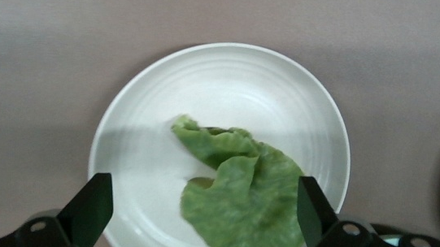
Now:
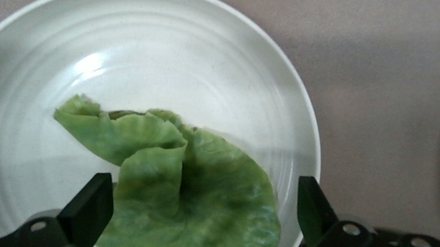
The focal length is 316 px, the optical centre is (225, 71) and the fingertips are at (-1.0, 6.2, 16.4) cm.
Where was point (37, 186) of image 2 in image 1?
[148, 176]
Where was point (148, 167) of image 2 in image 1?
[235, 170]
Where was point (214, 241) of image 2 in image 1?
[268, 223]
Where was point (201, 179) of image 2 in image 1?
[264, 179]
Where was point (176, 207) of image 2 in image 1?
[246, 197]
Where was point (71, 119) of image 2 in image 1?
[183, 133]
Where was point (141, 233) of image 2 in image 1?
[218, 214]
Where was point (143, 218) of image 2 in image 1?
[221, 204]
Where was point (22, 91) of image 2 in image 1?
[146, 109]
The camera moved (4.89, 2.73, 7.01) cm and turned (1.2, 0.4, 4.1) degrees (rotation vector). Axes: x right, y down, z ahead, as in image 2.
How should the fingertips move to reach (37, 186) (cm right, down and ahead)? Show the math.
Match in image 1: (148, 176)
Lens distortion: small
Without the rotation = (148, 176) rotated by (-1.2, -0.4, -4.1) degrees = (153, 189)
Disparity in x = 153 − 37 = 116 px
Pixels from centre = 153 − 225 = -72 px
Depth = (focal length × move right − pixels from centre × move ahead) / disparity = (316 × 4.89 − (-72) × 7.01) / 116 = (1545.24 − (-504.72)) / 116 = 2049.96 / 116 = 17.7 cm
Right of the camera = (x − centre x) × depth / focal length = (37 − 225) × 17.7 / 316 = -10.5 cm
Down from the camera = (y − centre y) × depth / focal length = (186 − 71) × 17.7 / 316 = 6.4 cm
Offset = (right, down, depth) − fingertips = (-10.5, 6.4, 17.7) − (-1.0, 6.2, 16.4) = (-9.5, 0.2, 1.3) cm
Between the fingers? no
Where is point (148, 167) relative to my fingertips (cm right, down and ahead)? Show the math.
Match in image 1: (235, 170)
Lens distortion: small
Without the rotation = (235, 170) rotated by (-1.2, -0.4, -4.1) degrees = (240, 176)
Disparity in x = 240 − 148 = 92 px
Pixels from centre = 240 − 225 = 15 px
Depth = (focal length × move right − pixels from centre × move ahead) / disparity = (316 × 4.89 − 15 × 7.01) / 92 = (1545.24 − 105.15) / 92 = 1440.09 / 92 = 15.7 cm
Right of the camera = (x − centre x) × depth / focal length = (148 − 225) × 15.7 / 316 = -3.8 cm
Down from the camera = (y − centre y) × depth / focal length = (167 − 71) × 15.7 / 316 = 4.8 cm
Offset = (right, down, depth) − fingertips = (-3.8, 4.8, 15.7) − (-1.0, 6.2, 16.4) = (-2.8, -1.4, -0.7) cm
Between the fingers? maybe
